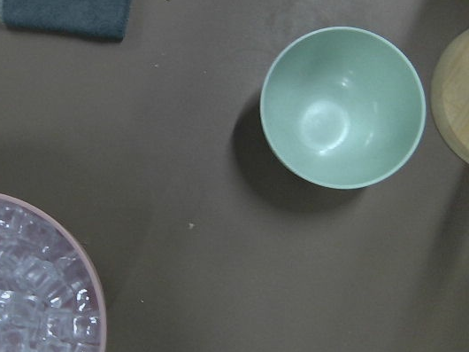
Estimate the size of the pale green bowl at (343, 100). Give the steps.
True span ≈ 13.4 cm
Opposite edges: (260, 107), (425, 107)
Span in pixels = 425 - 260 = 165 px
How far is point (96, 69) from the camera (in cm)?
39.3
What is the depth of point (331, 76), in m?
0.372
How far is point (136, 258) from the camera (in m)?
0.380
